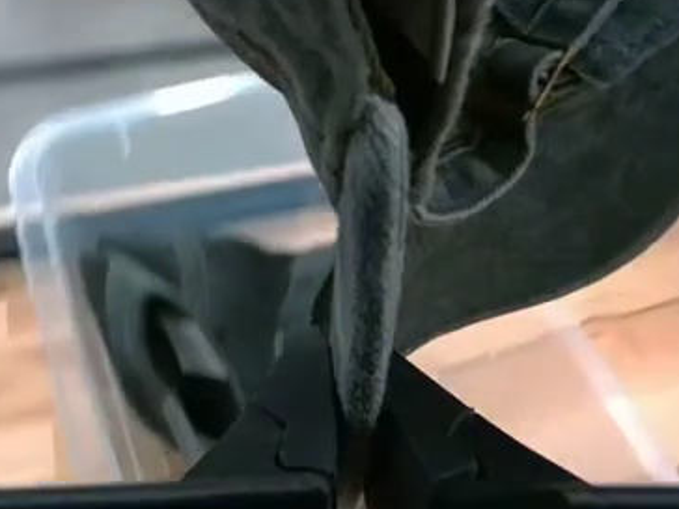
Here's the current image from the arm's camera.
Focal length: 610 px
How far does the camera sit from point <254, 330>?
Somewhere near 353 millimeters.
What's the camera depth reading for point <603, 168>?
Around 128 millimeters.
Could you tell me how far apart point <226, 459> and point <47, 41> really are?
Roughly 1902 millimeters.
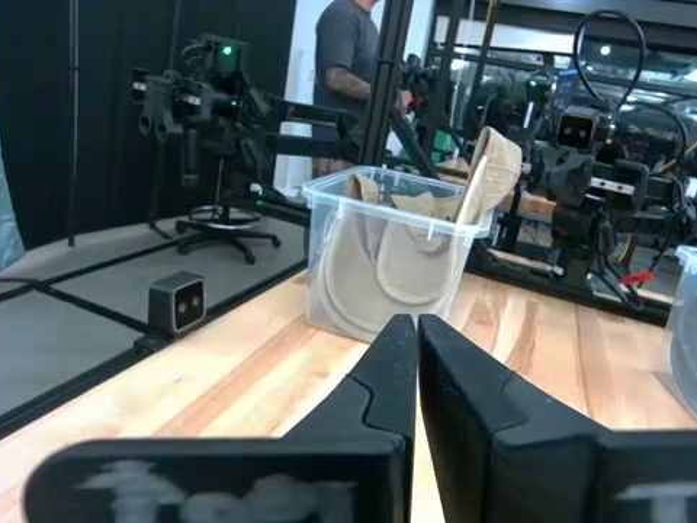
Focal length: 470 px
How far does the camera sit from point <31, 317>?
Somewhere near 2077 millimeters.
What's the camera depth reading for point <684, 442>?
Around 33 millimeters.
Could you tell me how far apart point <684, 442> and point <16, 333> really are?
Roughly 2362 millimeters.
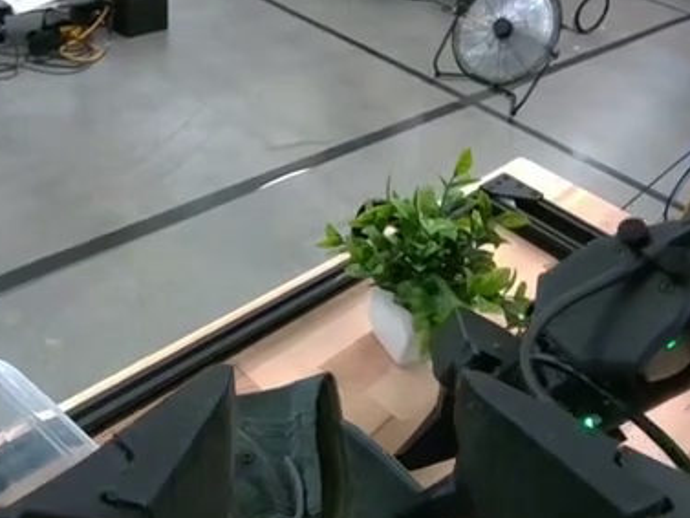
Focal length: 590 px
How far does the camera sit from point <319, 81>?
Somewhere near 3031 millimeters.
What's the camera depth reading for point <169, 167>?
Around 2245 millimeters.
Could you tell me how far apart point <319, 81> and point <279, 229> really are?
Roughly 1248 millimeters.
